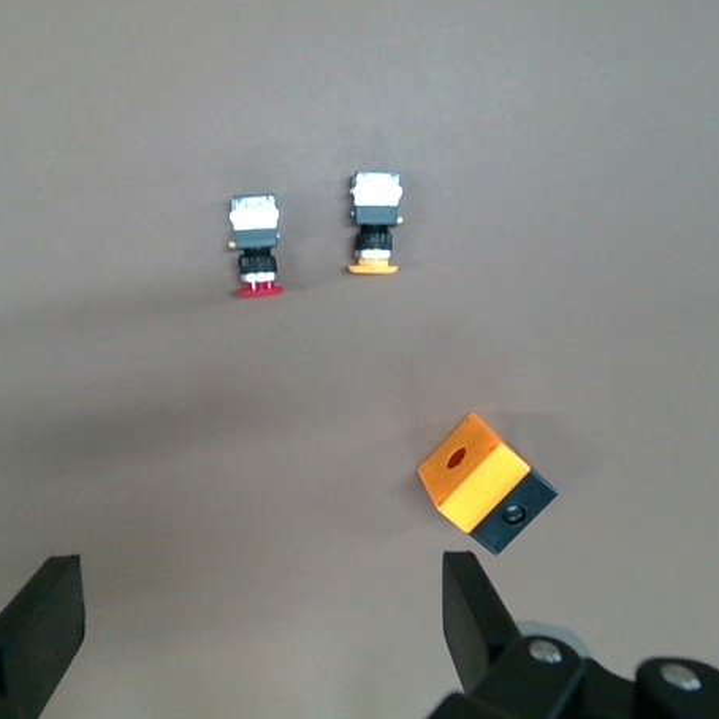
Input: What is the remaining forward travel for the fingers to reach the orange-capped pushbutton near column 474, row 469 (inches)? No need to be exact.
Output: Roughly 12 inches ahead of the tips.
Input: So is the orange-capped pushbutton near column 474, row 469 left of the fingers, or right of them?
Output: Right, I think.
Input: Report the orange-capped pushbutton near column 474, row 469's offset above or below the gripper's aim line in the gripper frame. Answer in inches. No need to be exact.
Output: Go 3 inches down.
